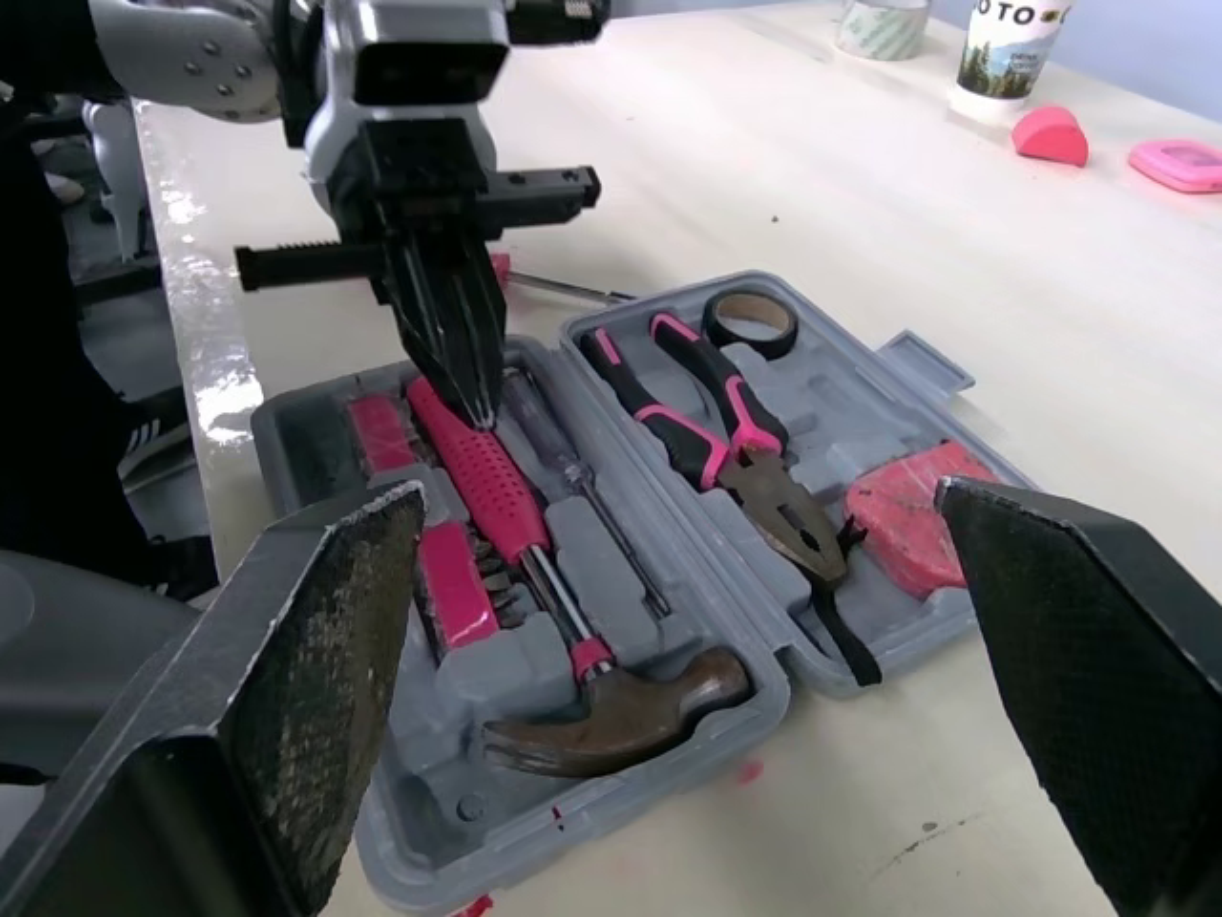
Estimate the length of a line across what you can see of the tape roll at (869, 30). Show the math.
Physical span: about 7.7 cm
Edge pixels: (839, 30), (923, 30)
Span in the image = 923 - 839 = 84 px
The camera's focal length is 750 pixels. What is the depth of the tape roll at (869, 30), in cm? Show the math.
Distance from the camera = focal length * physical span / span in the image = 750 * 7.7 / 84 = 68.8 cm
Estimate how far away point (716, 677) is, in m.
0.213
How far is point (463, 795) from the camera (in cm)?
19.2
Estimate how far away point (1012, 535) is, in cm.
8.5
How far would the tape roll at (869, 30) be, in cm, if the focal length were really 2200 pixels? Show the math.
Distance from the camera = focal length * physical span / span in the image = 2200 * 7.7 / 84 = 201.7 cm
